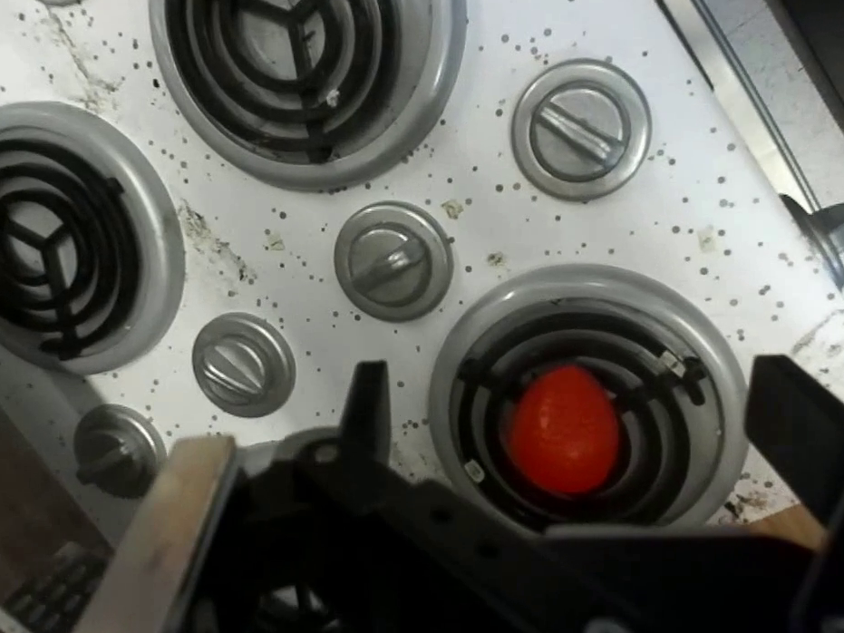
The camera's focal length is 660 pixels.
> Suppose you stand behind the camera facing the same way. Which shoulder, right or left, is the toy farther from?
Left.
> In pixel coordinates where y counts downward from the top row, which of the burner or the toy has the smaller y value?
The burner.
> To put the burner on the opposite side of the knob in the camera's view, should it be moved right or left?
Left.
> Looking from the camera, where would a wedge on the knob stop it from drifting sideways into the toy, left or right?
Right.
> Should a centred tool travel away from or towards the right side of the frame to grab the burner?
Towards.
